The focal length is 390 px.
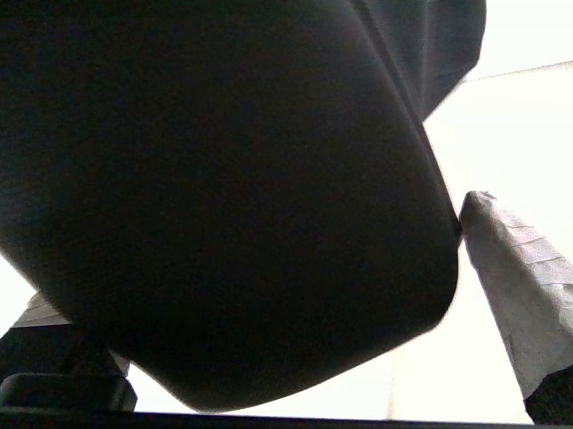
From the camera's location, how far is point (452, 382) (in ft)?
1.496

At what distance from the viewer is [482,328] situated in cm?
46.0

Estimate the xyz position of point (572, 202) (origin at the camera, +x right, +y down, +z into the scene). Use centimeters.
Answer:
(33.7, -1.4, 45.5)

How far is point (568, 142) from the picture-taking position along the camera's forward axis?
0.481 metres

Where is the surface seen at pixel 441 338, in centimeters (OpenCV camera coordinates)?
(19.3, 15.5, 48.0)

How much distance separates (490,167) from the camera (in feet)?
1.707

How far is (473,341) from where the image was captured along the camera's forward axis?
459 millimetres

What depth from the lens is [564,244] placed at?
1.463ft

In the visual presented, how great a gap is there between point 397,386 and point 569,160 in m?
0.351

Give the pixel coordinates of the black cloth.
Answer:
(199,179)

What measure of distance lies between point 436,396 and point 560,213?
0.263 metres

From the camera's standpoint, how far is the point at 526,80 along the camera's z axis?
0.534m

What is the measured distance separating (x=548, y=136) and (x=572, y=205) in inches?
3.83

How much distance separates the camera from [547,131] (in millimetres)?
498

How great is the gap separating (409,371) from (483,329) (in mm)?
105
